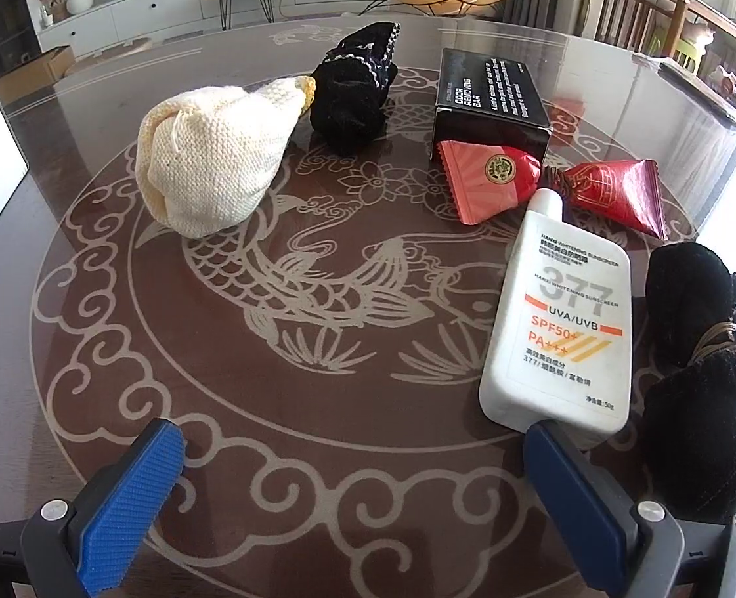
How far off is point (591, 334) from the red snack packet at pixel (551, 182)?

7.8 cm

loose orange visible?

nope

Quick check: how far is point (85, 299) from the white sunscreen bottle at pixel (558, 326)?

18.2 cm

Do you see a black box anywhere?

yep

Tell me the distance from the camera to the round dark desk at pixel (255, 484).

10.4 cm

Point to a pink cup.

can't see any pink cup

